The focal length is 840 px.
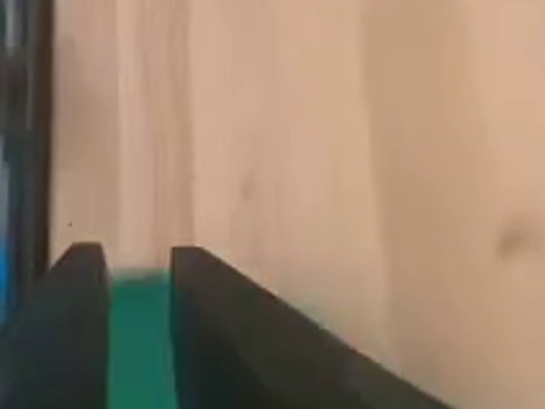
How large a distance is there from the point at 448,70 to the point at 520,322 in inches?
4.32

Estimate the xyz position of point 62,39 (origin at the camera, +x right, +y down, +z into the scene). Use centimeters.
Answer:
(-12.5, -9.9, 48.4)

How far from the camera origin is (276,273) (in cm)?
40.7

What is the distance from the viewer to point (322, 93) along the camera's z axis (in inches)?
16.14

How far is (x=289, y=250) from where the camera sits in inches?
16.00

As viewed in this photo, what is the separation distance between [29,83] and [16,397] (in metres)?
0.417

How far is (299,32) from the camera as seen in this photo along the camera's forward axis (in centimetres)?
42.0

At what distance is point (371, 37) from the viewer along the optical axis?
0.405 meters

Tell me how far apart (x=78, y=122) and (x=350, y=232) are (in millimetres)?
173

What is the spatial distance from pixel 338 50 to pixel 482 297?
0.129 m

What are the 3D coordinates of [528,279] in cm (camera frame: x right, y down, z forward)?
(9.7, 2.9, 36.4)

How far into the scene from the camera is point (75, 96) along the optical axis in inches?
18.64

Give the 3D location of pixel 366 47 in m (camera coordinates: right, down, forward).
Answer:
(0.041, -0.074, 0.405)

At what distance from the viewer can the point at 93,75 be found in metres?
0.470

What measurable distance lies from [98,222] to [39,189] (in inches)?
1.73

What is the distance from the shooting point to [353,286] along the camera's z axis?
39.2 cm

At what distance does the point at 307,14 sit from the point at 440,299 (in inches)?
5.88

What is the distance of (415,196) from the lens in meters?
0.386
